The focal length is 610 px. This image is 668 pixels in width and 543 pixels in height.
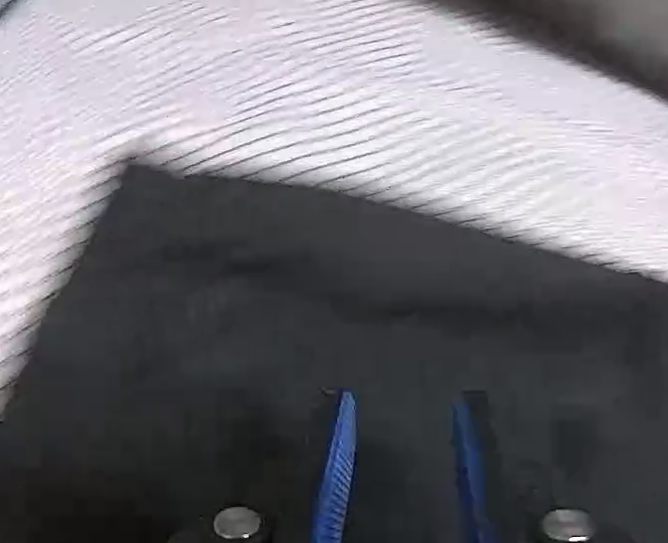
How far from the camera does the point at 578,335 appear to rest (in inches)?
8.36

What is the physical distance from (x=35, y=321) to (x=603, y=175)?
11.45 inches

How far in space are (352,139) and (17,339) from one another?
0.609 ft

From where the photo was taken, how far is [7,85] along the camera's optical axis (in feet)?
0.946

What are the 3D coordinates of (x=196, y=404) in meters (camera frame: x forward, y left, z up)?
(0.170, 0.040, -0.038)

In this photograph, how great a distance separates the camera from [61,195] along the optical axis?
0.243 meters

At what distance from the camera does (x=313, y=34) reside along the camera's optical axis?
0.363 metres

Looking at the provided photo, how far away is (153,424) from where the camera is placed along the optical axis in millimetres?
163

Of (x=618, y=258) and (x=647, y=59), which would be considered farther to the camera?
(x=647, y=59)

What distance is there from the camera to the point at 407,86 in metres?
0.341

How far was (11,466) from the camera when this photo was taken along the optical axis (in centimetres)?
14.5

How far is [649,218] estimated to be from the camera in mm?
301

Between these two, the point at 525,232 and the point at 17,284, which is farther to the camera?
the point at 525,232

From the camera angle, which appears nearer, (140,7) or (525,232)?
(525,232)

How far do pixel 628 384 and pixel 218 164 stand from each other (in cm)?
19.9

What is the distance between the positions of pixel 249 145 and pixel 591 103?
22.6cm

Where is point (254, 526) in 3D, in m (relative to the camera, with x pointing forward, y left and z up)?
(0.075, 0.011, -0.033)

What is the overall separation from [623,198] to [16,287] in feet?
0.975

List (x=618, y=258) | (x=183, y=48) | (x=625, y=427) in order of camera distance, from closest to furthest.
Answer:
(x=625, y=427), (x=618, y=258), (x=183, y=48)

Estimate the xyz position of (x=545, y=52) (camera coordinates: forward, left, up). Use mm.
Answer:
(393, -146, 155)

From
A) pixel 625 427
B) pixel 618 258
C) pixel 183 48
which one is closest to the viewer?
pixel 625 427

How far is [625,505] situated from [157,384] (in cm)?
15.0

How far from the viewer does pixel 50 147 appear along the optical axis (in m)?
0.263
